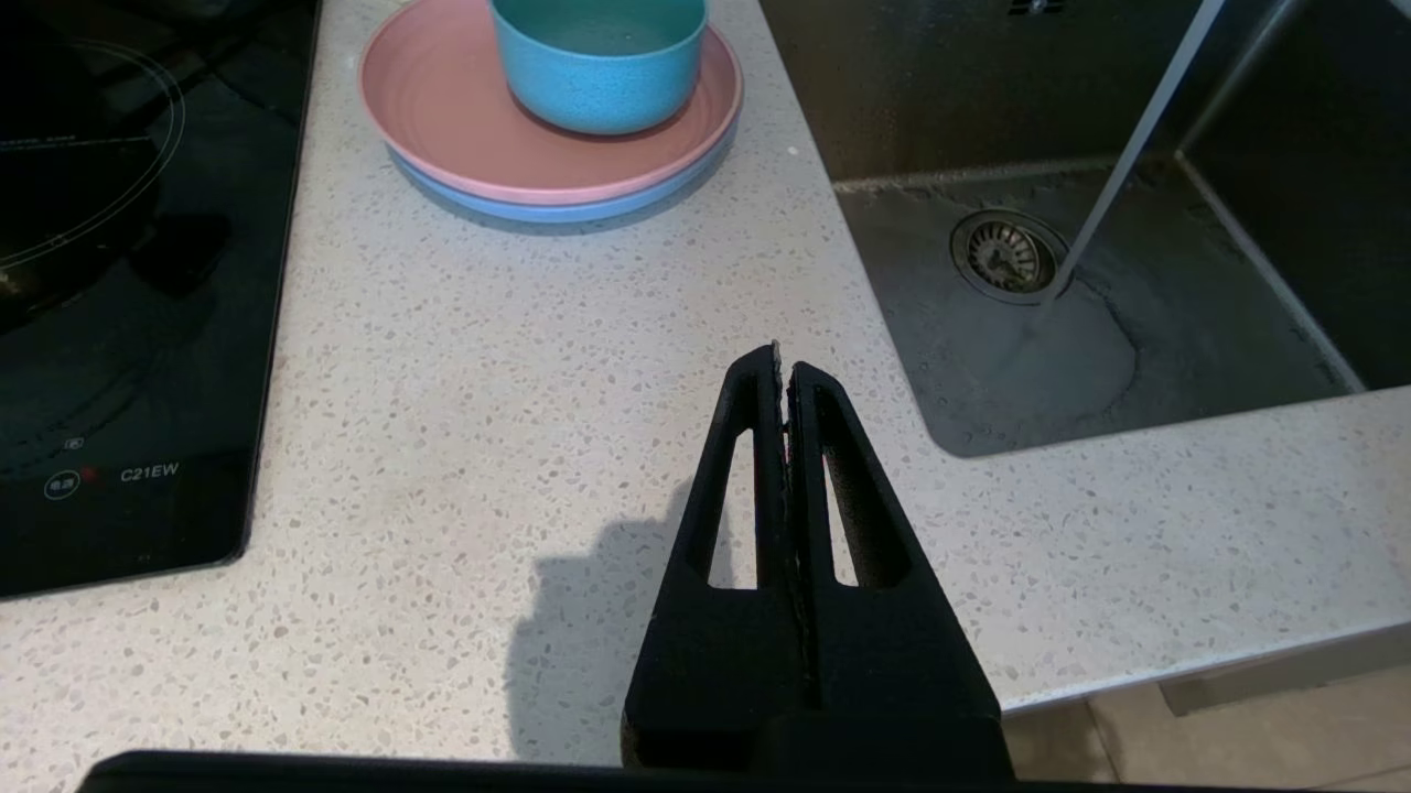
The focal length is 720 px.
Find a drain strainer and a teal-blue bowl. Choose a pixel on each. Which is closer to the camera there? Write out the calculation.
Drain strainer: at (1006, 249), depth ≈ 65.6 cm
Teal-blue bowl: at (639, 62), depth ≈ 32.4 cm
Comparison: 32.4 < 65.6
Answer: teal-blue bowl
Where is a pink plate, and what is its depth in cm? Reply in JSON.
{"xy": [453, 122], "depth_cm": 35.8}
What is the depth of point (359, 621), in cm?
23.7
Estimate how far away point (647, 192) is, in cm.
33.0
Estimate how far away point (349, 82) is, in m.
0.381
